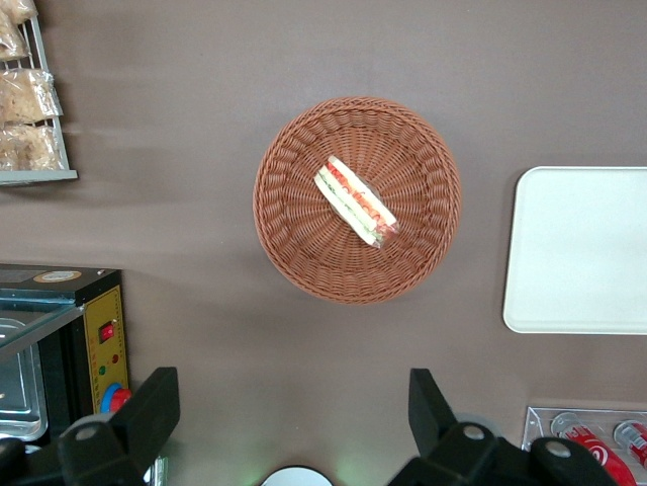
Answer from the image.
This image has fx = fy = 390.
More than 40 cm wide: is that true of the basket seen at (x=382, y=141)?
no
